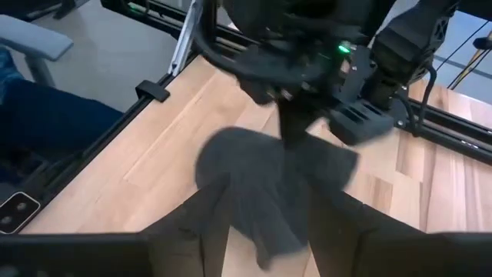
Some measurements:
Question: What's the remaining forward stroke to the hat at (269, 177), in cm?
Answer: 22.6cm

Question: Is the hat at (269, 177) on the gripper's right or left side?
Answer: right

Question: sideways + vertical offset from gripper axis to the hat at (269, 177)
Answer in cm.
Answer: 2.5cm to the right, then 12.4cm down

